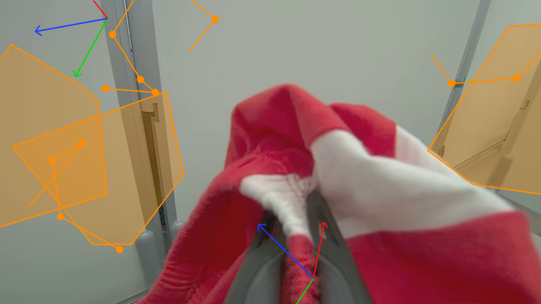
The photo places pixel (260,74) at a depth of six hundred forty-five millimetres.
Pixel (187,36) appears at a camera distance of five hundred forty-seven millimetres.
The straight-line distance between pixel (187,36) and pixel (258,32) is one hundred thirty-nine millimetres.
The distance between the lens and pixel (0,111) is four hundred forty-five millimetres.
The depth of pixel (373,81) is eight hundred two millimetres.
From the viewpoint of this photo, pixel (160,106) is five hundred sixty-nine millimetres away.
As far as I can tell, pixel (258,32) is six hundred eight millimetres from the camera.
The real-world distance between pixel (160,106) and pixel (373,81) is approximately five hundred thirty-seven millimetres.
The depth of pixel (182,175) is six hundred forty-five millimetres.
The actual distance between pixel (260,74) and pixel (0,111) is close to four hundred seventeen millimetres.
